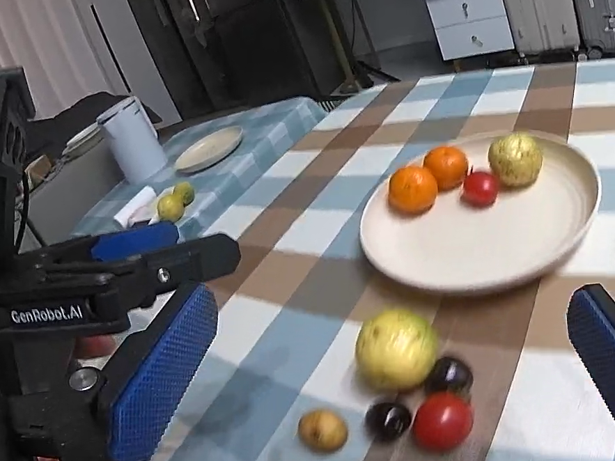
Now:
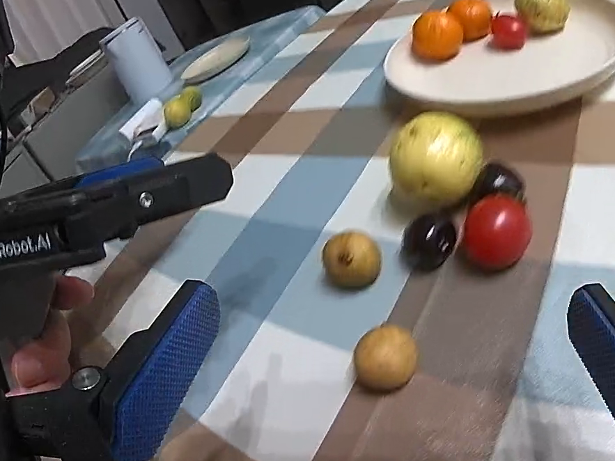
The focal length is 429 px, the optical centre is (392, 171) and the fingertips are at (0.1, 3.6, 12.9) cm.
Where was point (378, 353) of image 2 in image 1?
out of view
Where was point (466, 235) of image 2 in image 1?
[417, 424]
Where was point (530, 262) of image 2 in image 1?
[471, 445]
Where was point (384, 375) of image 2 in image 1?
out of view
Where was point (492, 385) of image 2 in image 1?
out of view
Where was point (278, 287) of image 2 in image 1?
[263, 437]
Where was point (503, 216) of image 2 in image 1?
[448, 413]
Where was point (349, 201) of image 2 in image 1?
[324, 365]
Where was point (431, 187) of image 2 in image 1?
[389, 382]
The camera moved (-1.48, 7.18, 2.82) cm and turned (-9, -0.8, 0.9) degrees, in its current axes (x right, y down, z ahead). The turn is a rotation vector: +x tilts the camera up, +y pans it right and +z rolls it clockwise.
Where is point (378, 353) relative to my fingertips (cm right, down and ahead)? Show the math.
Same point in image 1: out of view, so can't triangulate
Estimated depth ≈ 15.0 cm
Right of the camera ≈ -0.5 cm
Down from the camera ≈ 6.8 cm
Offset = (right, down, depth) − fingertips = (-0.5, 6.8, 15.0) − (0.1, 3.6, 12.9) = (-0.6, 3.2, 2.1) cm
Between the fingers? no
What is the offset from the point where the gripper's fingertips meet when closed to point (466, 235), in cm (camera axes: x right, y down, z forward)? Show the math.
Same point in image 1: (417, 424)
Lens distortion: too large to triangulate
Estimated depth ≈ 18.2 cm
Right of the camera = (x − centre x) × depth / focal length = (466 − 392) × 18.2 / 429 = 3.1 cm
Down from the camera = (y − centre y) × depth / focal length = (235 − 171) × 18.2 / 429 = 2.7 cm
Offset = (right, down, depth) − fingertips = (3.1, 2.7, 18.2) − (0.1, 3.6, 12.9) = (3.0, -0.9, 5.3) cm
Between the fingers? no
